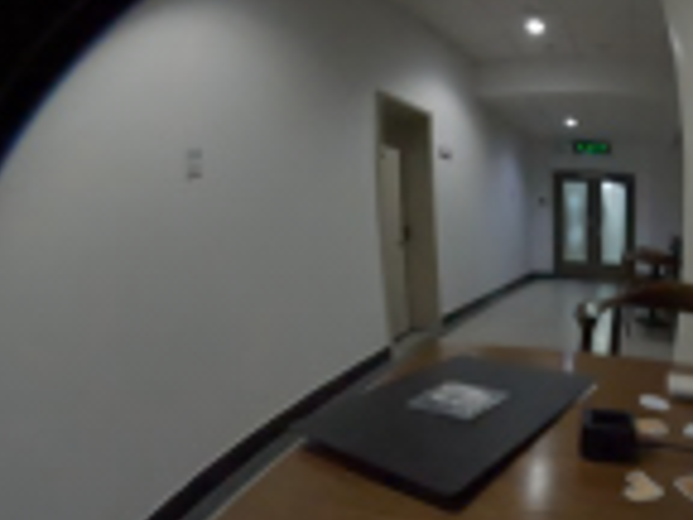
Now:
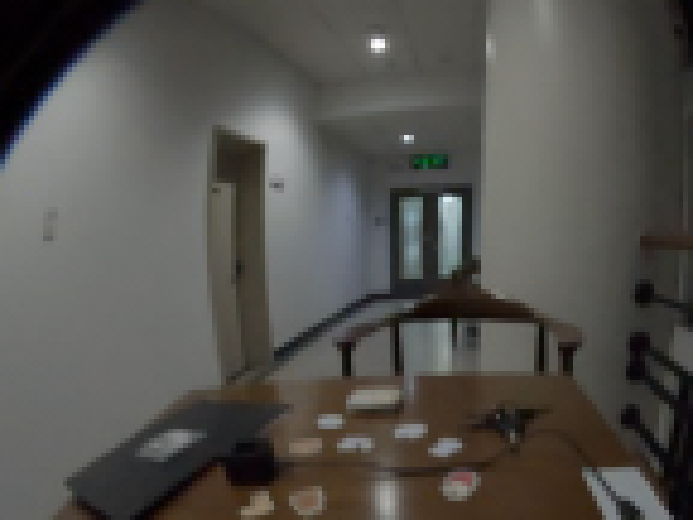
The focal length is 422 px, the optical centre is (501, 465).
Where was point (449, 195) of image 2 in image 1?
[613, 182]
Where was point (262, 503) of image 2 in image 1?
[644, 485]
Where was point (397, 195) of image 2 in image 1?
[559, 177]
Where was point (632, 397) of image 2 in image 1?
out of view
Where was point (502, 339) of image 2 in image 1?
out of view
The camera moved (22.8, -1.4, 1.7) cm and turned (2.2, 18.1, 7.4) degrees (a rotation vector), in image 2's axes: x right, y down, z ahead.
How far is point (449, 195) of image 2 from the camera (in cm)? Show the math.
Match in image 1: (613, 182)
Lens distortion: too large to triangulate
Estimated depth ≈ 531.6 cm
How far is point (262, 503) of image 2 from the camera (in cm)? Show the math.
Match in image 1: (644, 485)
Lens distortion: too large to triangulate
Estimated depth ≈ 34.0 cm
